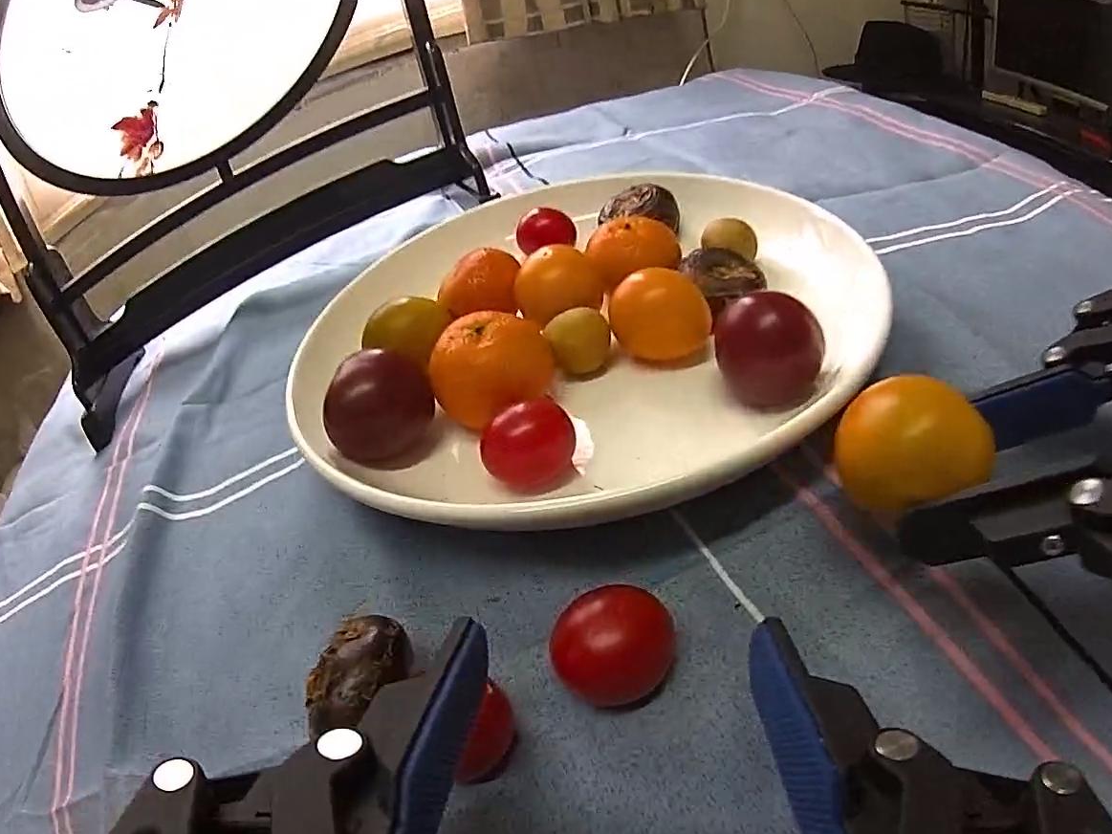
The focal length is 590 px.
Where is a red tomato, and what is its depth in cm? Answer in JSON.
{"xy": [611, 640], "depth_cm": 13.2}
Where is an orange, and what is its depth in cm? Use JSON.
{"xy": [493, 359], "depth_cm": 19.1}
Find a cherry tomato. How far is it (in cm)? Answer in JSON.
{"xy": [547, 225], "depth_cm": 28.5}
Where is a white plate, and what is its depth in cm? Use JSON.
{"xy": [669, 432], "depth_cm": 20.0}
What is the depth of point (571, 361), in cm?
21.8
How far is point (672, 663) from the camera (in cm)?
15.0
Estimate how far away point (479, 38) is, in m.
0.724
